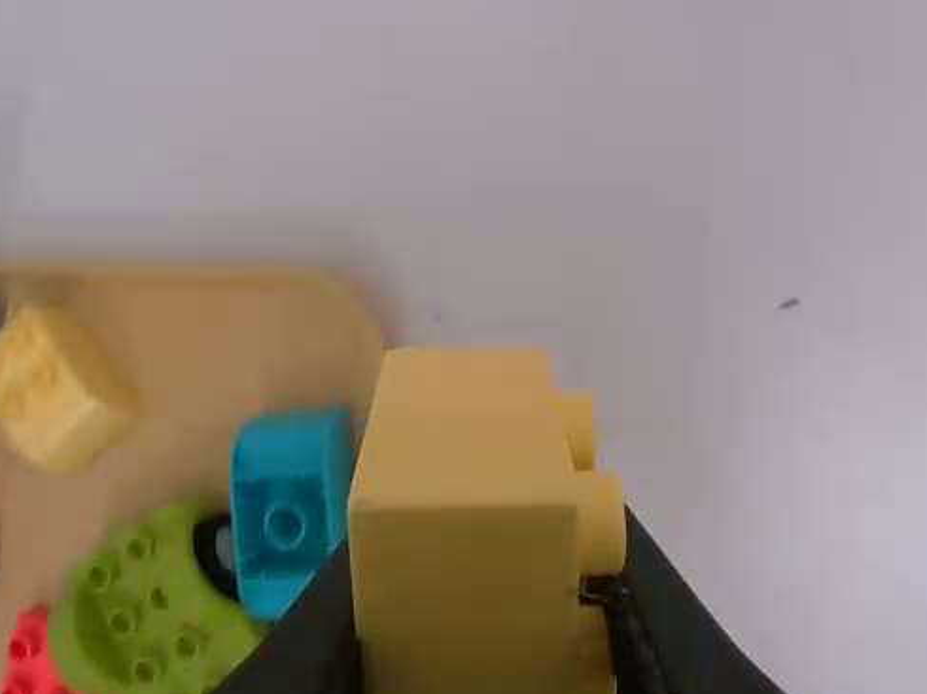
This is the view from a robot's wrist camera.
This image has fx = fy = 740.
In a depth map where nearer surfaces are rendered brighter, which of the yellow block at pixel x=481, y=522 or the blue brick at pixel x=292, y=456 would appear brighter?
the yellow block

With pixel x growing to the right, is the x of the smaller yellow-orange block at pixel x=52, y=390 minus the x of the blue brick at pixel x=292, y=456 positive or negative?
negative

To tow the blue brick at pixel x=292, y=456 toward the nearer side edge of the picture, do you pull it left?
yes

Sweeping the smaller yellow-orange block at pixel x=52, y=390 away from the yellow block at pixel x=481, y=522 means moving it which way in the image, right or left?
left

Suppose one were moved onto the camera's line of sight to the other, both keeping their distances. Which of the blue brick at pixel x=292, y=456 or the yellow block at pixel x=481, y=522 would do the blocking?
the yellow block

